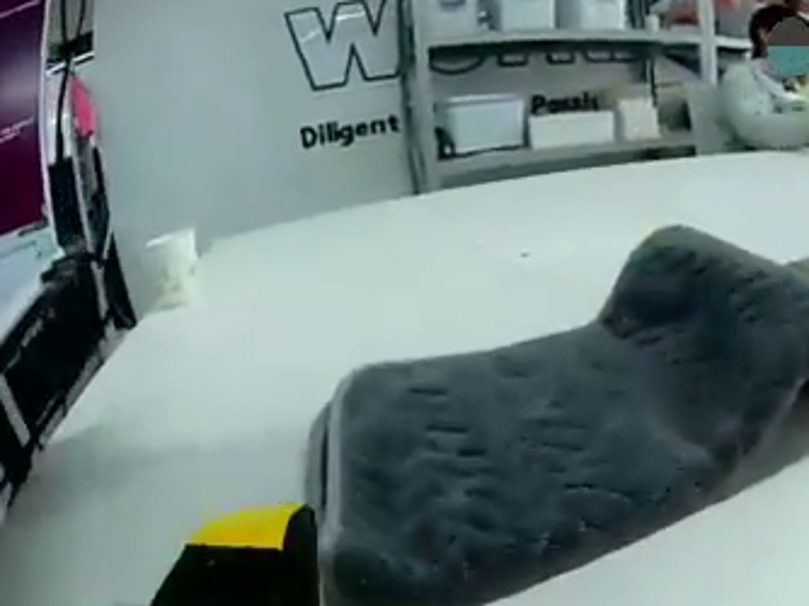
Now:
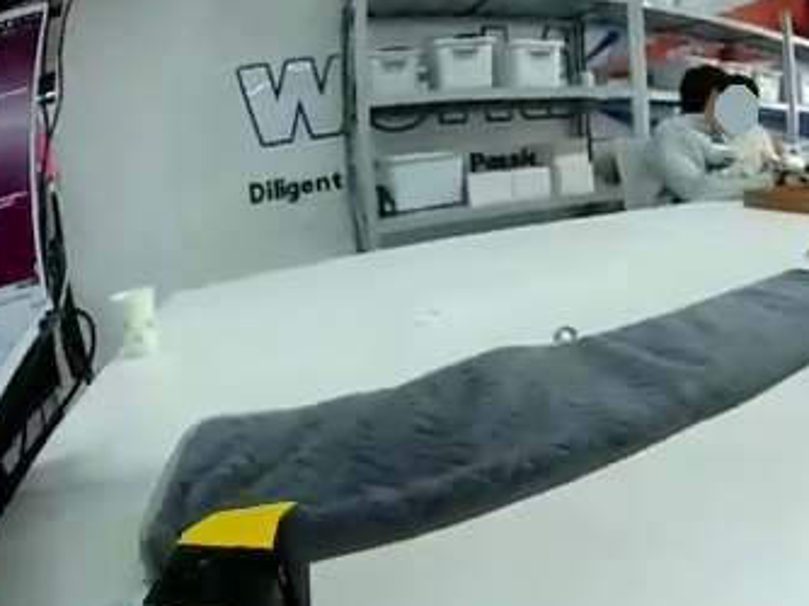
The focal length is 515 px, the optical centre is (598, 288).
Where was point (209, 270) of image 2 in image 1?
[259, 216]
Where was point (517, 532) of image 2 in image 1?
[695, 537]
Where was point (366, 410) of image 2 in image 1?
[462, 369]
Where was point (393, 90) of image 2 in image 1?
[452, 30]
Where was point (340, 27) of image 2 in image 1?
out of view
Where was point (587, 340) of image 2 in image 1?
hidden
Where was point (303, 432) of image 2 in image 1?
[382, 399]
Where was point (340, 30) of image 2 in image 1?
out of view
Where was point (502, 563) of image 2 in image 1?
[686, 584]
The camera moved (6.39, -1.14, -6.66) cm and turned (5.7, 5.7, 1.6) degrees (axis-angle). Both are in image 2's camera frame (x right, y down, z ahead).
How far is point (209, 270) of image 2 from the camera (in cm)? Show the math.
Same point in image 1: (259, 216)
Lens distortion: too large to triangulate
Depth by eye ≈ 206.1 cm
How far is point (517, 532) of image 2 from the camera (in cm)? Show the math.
Same point in image 1: (695, 537)
Lens distortion: too large to triangulate
Depth by eye ≈ 23.8 cm
